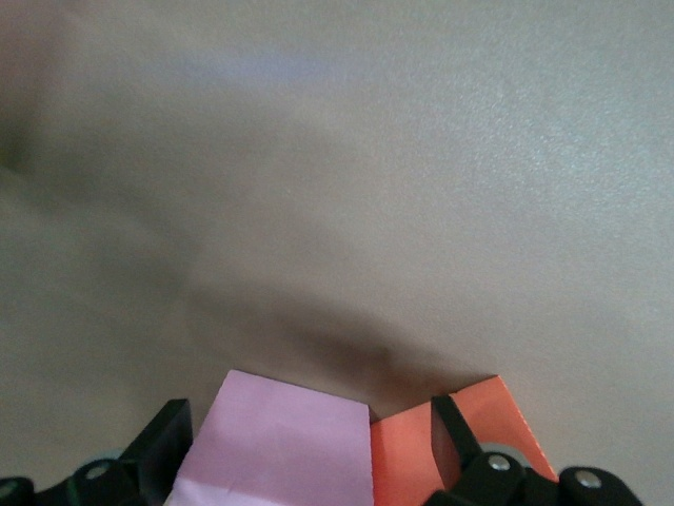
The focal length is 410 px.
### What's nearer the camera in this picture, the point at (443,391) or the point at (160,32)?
The point at (160,32).

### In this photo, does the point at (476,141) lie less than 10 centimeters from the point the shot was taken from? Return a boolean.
False

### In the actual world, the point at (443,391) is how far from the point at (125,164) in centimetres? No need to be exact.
16 centimeters.

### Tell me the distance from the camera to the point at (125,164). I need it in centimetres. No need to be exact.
15 centimeters.

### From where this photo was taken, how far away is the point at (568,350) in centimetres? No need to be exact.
16 centimeters.

